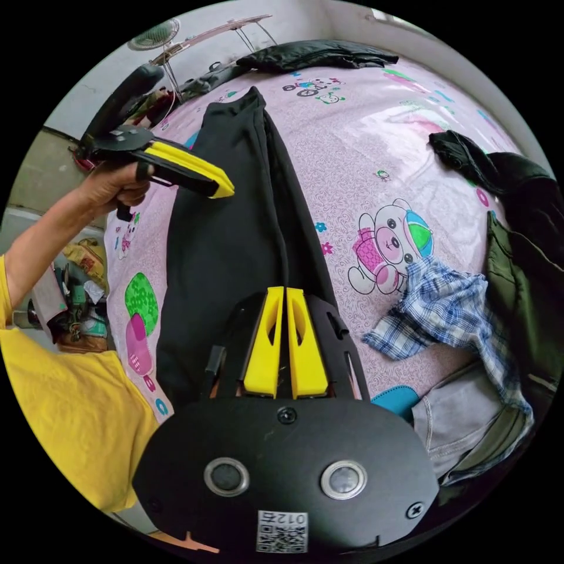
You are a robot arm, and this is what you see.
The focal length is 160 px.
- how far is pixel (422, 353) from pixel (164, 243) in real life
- 44.9 cm
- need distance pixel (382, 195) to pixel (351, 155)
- 8.2 cm
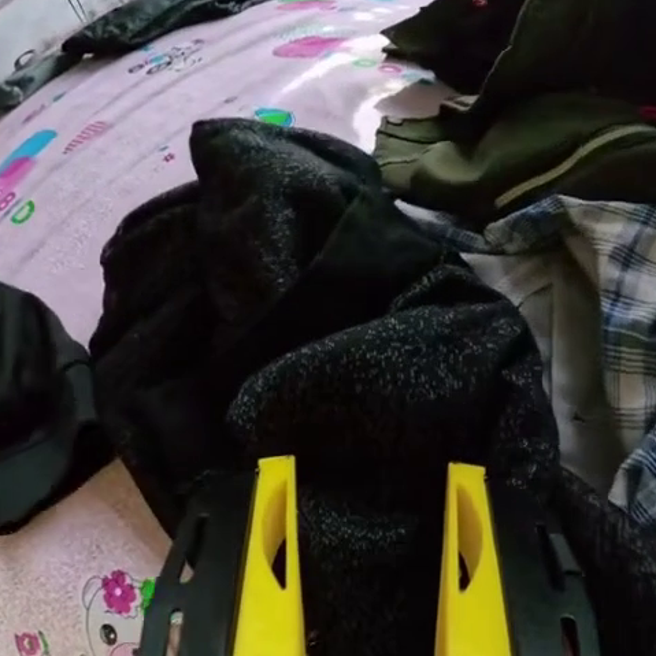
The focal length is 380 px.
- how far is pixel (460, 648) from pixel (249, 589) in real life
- 4.3 cm
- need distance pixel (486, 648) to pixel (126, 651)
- 25.4 cm
